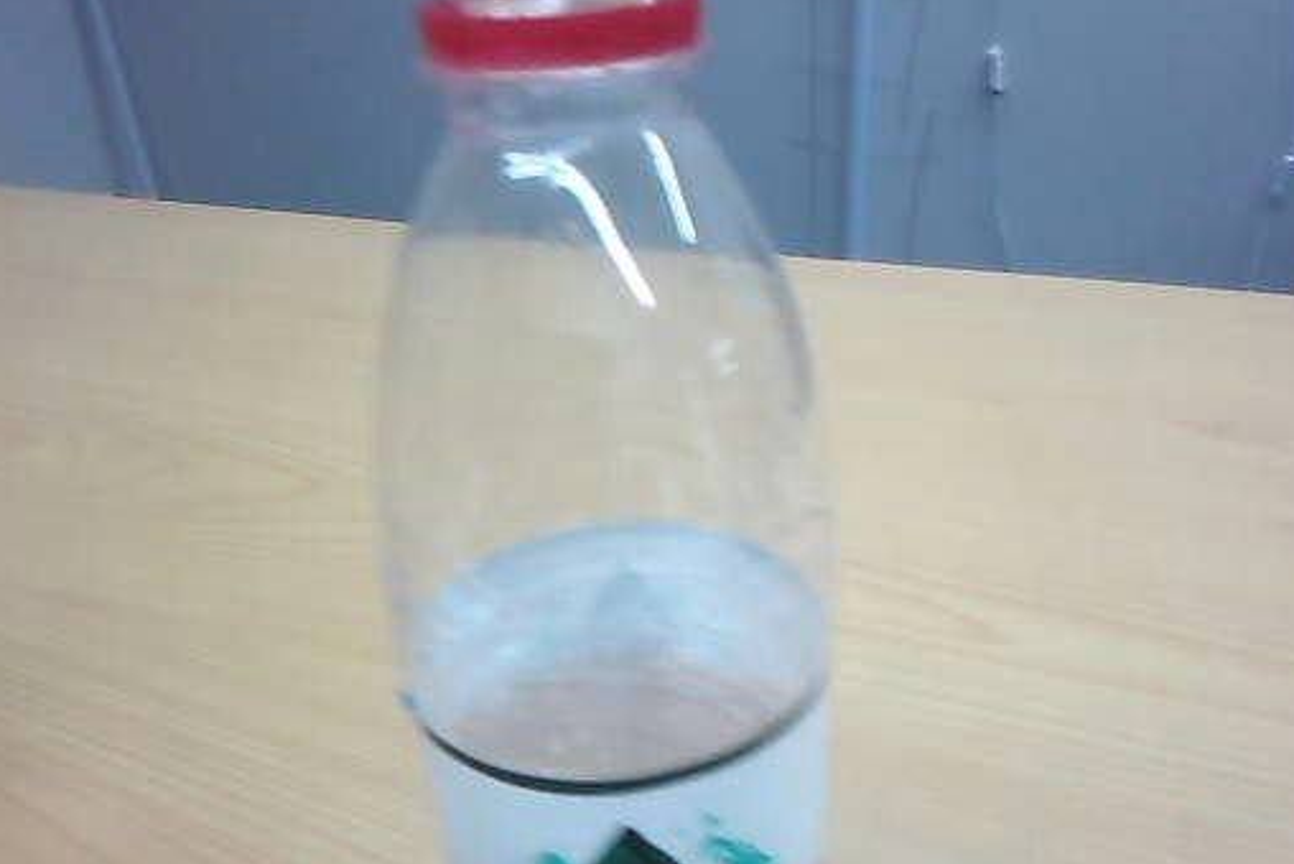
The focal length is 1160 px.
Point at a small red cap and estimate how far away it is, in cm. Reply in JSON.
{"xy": [475, 31], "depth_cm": 12.1}
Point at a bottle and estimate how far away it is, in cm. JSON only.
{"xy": [604, 511], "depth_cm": 14.3}
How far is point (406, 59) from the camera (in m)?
2.05
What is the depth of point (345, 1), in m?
2.05
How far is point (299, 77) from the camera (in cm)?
216.7
